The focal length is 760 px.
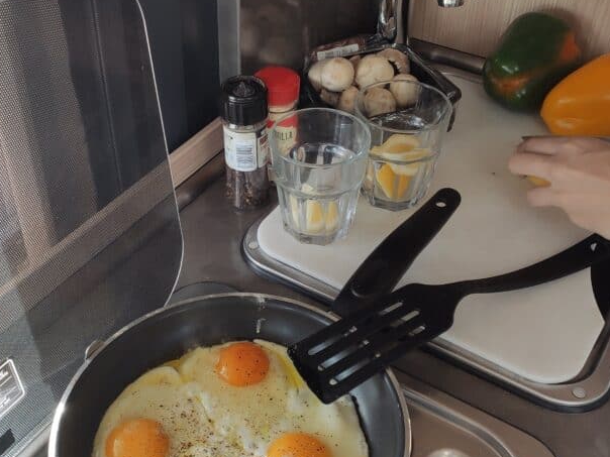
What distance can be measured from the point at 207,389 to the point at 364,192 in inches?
13.8

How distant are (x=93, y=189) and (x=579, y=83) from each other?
66cm

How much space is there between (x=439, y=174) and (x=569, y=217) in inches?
6.9

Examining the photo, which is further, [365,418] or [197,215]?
[197,215]

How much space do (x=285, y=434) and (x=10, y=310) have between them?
0.85 ft

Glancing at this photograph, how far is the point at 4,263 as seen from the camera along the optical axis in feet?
2.00

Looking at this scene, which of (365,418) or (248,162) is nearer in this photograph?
(365,418)

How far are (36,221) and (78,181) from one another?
52 millimetres

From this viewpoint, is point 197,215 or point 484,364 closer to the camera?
point 484,364

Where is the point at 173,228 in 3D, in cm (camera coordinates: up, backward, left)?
(0, -79, 14)

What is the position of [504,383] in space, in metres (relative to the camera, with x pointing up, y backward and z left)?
(-0.15, -0.75, -0.19)

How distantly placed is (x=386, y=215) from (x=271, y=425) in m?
0.34

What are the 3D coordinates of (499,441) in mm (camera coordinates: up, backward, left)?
(-192, -696, -175)

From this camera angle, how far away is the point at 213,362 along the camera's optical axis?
726 millimetres

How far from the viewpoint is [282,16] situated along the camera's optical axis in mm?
998

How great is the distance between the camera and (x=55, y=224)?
2.13ft

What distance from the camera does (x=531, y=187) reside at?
3.19 feet

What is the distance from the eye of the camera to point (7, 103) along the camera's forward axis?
0.57 m

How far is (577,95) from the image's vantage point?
100 cm

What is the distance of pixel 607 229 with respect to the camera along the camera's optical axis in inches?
33.1

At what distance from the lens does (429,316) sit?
74 cm
